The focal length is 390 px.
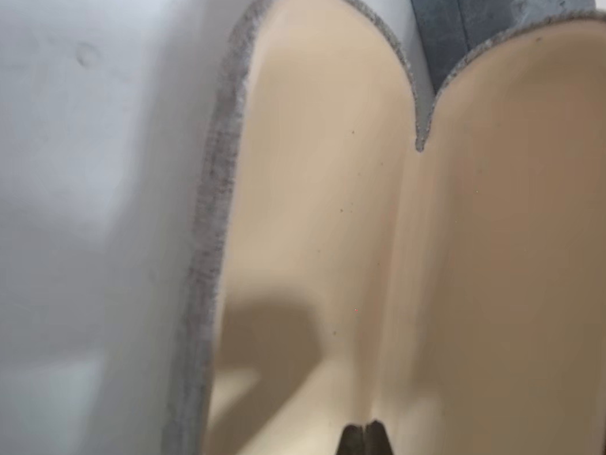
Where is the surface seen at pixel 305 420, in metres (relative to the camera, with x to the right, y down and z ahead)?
(0.001, 0.047, 0.103)

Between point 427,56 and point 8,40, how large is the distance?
0.358ft

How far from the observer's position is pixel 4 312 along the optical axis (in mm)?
76

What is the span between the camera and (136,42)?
0.080 m

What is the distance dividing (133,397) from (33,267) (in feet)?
0.105

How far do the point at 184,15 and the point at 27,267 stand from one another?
0.053 metres

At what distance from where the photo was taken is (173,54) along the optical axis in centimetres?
8.3

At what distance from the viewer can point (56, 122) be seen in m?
0.076

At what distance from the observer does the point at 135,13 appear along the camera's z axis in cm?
7.9

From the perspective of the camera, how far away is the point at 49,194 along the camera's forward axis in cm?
7.6

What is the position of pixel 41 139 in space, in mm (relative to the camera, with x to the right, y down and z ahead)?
(-45, -14, 75)

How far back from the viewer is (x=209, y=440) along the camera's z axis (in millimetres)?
87

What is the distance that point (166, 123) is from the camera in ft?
0.277

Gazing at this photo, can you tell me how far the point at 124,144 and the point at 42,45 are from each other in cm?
1.9

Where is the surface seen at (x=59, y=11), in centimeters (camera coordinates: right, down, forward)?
(-4.1, -3.5, 7.3)

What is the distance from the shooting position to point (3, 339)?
0.076 metres
